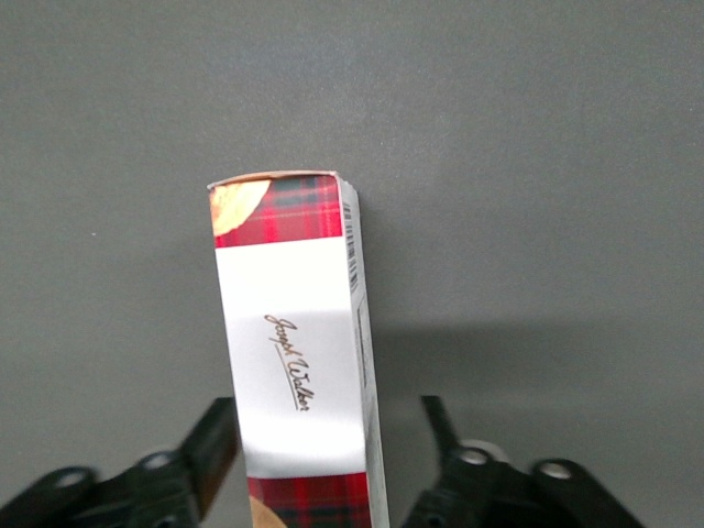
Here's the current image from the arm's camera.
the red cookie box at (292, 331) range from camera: 0.13 m
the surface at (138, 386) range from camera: 0.22 m
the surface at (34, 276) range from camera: 0.22 m
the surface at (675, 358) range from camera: 0.20 m
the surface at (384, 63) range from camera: 0.20 m
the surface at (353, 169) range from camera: 0.20 m
